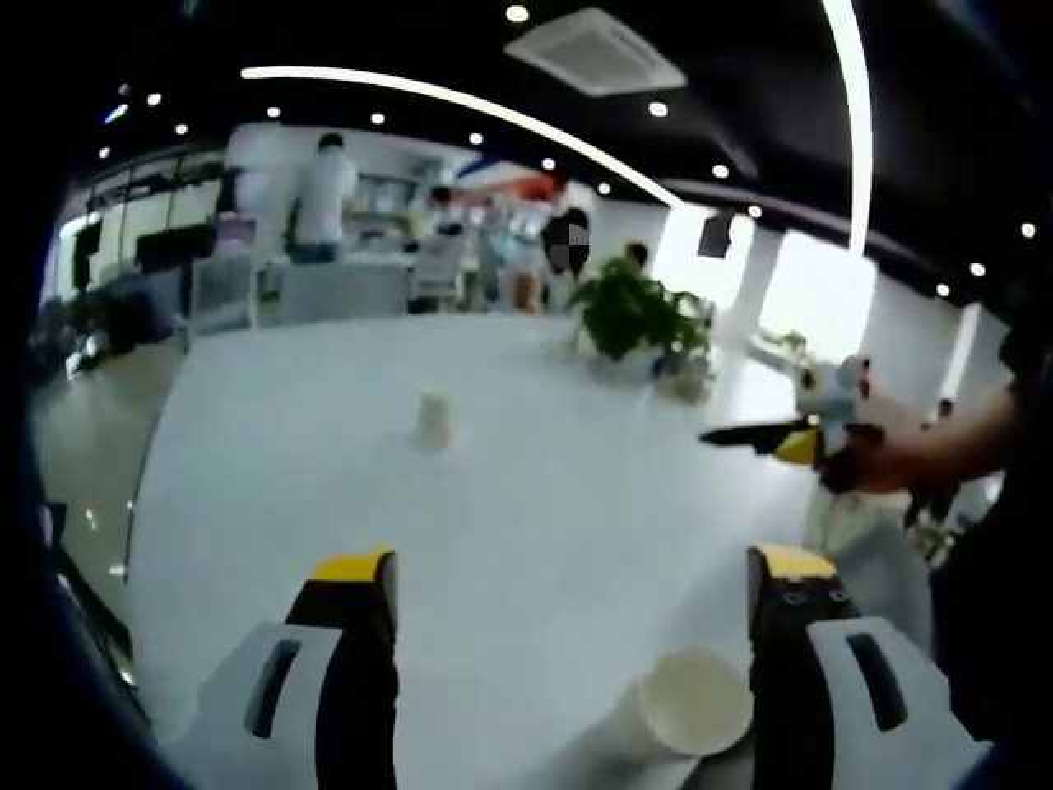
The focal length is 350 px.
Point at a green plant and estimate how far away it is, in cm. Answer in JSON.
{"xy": [630, 311], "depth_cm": 77.6}
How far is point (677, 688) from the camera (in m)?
0.139
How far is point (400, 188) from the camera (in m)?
3.805
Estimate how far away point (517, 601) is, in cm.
28.2
